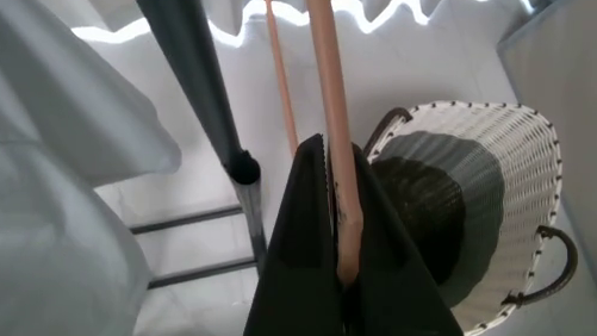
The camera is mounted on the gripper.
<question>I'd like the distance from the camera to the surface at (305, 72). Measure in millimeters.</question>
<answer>1155 mm.</answer>
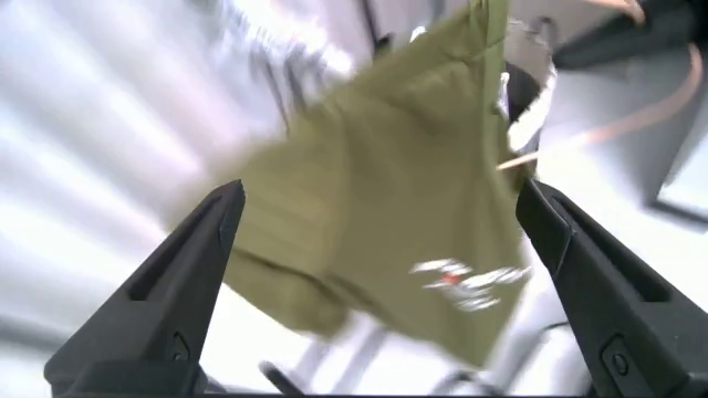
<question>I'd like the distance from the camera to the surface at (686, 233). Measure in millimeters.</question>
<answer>1010 mm.</answer>
